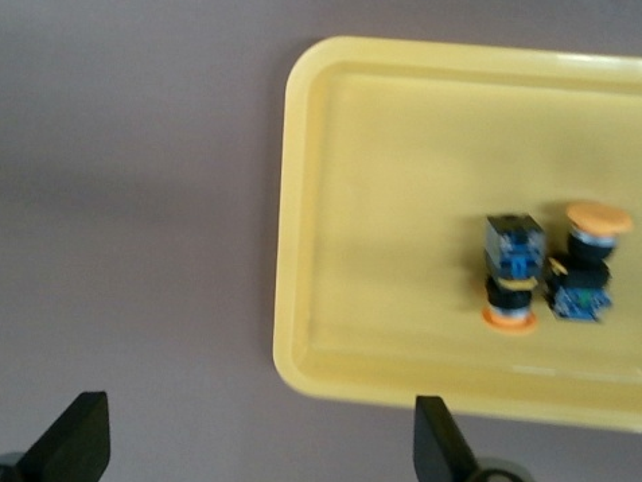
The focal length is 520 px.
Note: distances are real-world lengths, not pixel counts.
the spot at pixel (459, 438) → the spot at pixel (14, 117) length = 372 mm.
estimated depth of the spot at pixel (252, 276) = 402 mm.
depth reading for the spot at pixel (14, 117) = 362 mm.
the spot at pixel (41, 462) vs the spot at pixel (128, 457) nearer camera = The spot at pixel (41, 462).
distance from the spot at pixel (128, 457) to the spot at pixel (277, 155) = 322 mm.
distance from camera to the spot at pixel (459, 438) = 127 mm.
